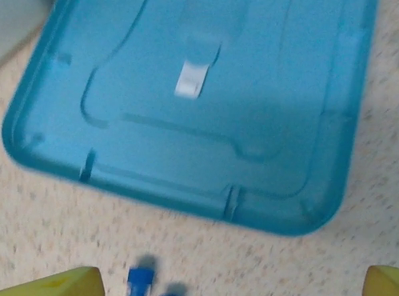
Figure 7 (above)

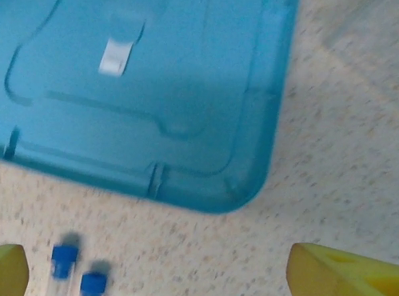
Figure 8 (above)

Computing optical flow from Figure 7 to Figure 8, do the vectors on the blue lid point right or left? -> left
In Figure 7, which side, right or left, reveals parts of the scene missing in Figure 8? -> left
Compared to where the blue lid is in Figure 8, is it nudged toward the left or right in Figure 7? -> right
